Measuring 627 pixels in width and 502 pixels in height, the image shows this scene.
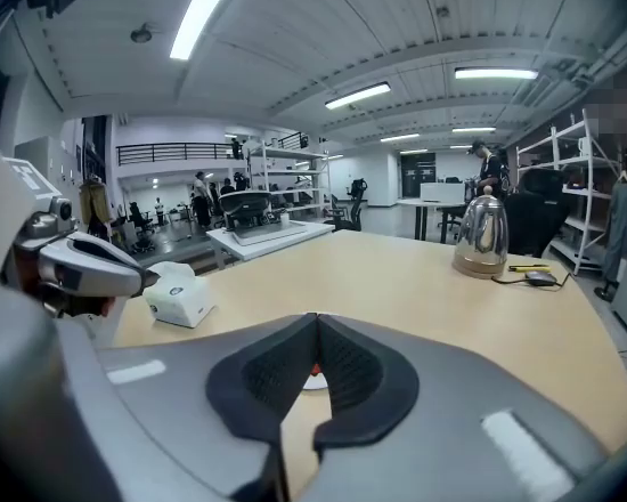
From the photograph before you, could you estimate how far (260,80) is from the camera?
1913mm

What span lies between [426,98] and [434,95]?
20.9cm

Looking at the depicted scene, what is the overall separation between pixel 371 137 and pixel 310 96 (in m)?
2.959

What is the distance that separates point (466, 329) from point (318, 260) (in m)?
0.456

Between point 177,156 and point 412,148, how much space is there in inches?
360.43

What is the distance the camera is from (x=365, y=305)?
0.353 m

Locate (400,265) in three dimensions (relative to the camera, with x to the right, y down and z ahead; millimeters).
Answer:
(266, 48, 496)

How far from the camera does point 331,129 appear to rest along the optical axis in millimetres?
4072

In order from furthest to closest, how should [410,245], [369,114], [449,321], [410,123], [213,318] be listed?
[410,123], [369,114], [410,245], [213,318], [449,321]

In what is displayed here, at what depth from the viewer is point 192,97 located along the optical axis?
6.337ft

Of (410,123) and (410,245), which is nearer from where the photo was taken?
(410,245)

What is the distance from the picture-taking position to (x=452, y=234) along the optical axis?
2829 millimetres

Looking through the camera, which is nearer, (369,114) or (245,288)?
(245,288)

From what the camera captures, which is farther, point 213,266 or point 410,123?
point 410,123

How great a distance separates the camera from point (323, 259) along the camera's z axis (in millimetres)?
607

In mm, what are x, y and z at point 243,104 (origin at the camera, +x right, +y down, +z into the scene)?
(-1428, -2847, 2568)

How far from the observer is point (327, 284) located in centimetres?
44.8

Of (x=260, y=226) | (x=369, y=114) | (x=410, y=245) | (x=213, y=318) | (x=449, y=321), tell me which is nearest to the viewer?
(x=449, y=321)

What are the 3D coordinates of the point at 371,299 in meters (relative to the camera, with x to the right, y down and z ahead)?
(0.126, 0.109, 0.369)

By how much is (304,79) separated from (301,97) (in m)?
0.413

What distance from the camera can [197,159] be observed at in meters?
6.327

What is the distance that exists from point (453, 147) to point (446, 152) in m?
0.261

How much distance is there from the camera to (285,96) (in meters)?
2.504
